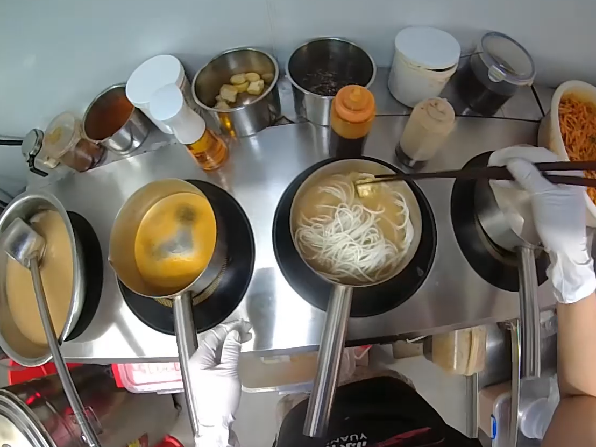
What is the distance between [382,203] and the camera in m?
0.556

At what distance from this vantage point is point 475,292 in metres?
1.143

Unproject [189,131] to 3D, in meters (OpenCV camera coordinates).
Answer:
(-0.167, -0.145, 0.479)

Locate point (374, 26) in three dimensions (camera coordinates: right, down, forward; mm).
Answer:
(151, -426, 601)

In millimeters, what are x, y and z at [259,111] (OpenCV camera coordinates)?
(-74, -214, 602)

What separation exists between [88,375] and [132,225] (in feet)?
2.727

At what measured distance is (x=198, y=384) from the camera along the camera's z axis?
32.0 cm

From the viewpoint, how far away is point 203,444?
30.6cm

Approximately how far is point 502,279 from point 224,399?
0.568 meters

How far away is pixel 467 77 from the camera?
616 mm

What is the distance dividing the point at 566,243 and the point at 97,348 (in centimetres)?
283.3

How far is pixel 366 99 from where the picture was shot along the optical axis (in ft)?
1.473

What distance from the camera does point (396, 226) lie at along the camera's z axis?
0.546m

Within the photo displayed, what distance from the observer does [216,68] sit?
23.18 inches

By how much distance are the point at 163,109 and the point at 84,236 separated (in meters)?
0.366

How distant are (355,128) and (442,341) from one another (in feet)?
2.923

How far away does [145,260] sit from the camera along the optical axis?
0.577 metres

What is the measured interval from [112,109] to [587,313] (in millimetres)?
869
